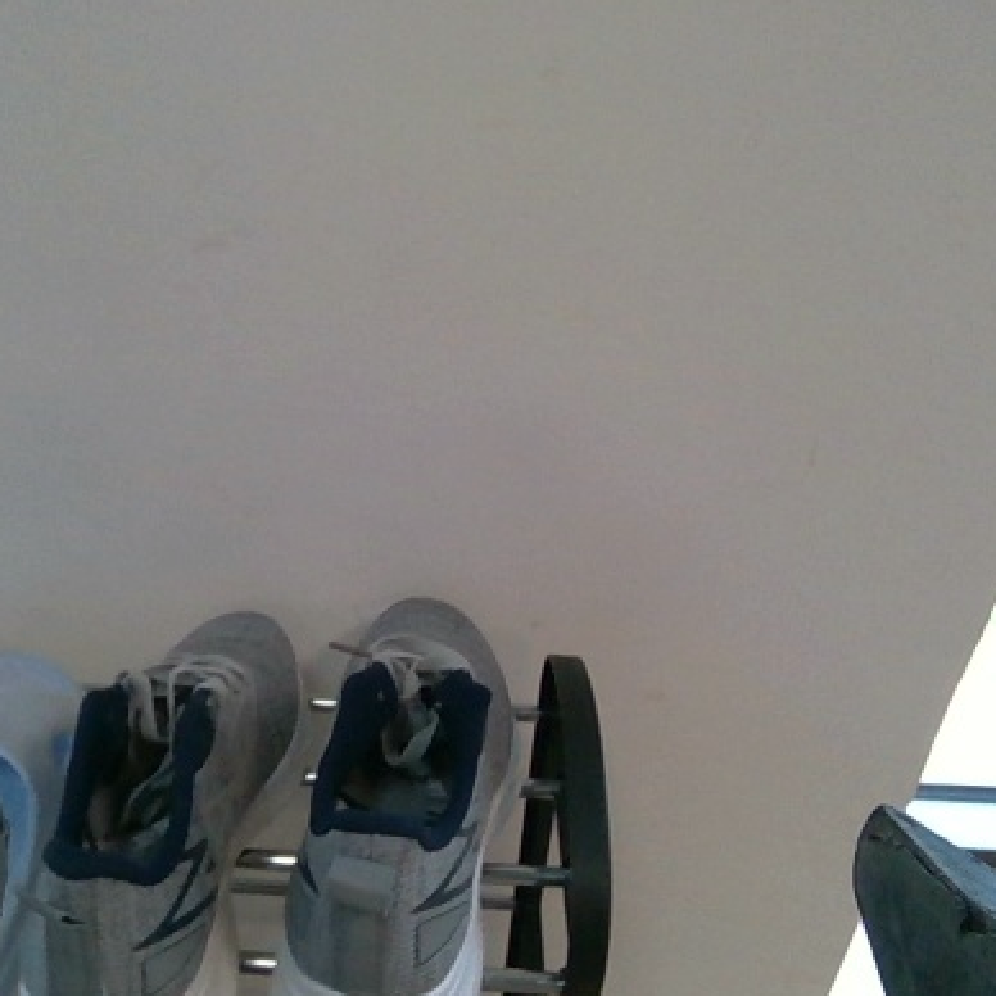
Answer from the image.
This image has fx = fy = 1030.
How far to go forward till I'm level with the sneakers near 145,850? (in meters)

I'd say 0.209 m.

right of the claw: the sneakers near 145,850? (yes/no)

No

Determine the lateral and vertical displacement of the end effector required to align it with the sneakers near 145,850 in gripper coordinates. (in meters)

Move 0.085 m to the left and 0.203 m down.

